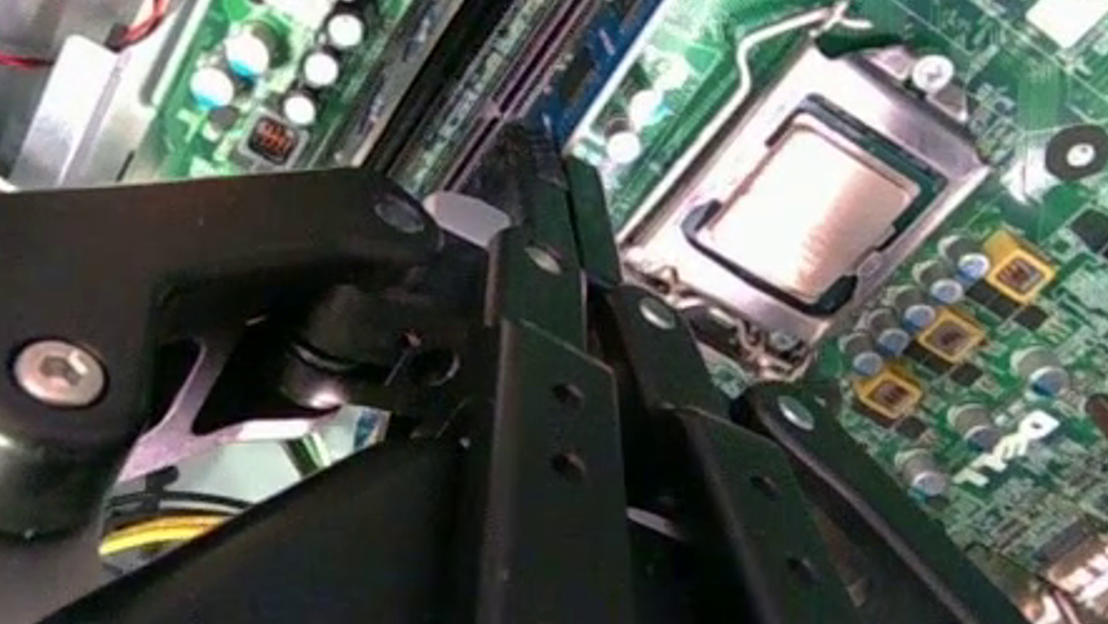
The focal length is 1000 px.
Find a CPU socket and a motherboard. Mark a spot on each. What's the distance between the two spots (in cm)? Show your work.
CPU socket: pixel (795, 209), depth ~ 19.4 cm
Motherboard: pixel (891, 26), depth ~ 17.9 cm
Gap in the image plane ~ 3.5 cm
Depth gap = 19.4 - 17.9 = 1.5 cm
Straight-line distance = sqrt(gap in the image plane**2 + depth gap**2) = sqrt(3.5**2 + 1.5**2) = 3.8 cm
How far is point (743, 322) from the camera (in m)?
0.21
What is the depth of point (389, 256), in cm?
11.3
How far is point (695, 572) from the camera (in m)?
0.09
